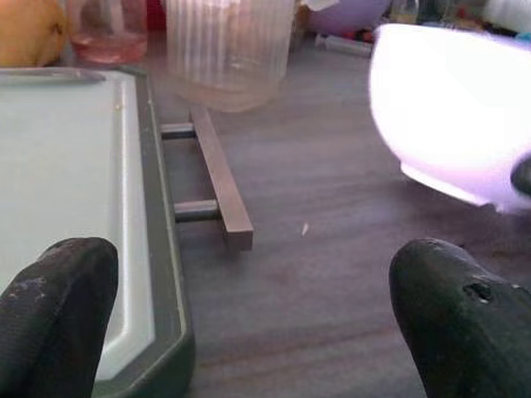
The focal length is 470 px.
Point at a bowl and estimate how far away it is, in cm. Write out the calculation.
Location: (467, 103)
Edges: (466, 201), (493, 36)
Span in the image = sqrt((493 - 466)^2 + (201 - 36)^2) = 167 px
Physical span: about 6.5 cm
Distance = focal length * physical span / span in the image = 470 * 6.5 / 167 = 18.3 cm
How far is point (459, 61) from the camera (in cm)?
18.0
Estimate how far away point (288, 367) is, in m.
0.148
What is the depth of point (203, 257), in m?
0.189
